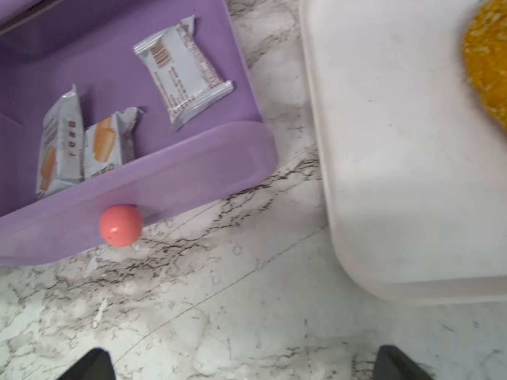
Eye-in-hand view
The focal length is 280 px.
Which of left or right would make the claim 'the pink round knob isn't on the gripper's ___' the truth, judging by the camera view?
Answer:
right
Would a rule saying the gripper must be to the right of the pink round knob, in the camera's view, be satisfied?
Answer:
yes
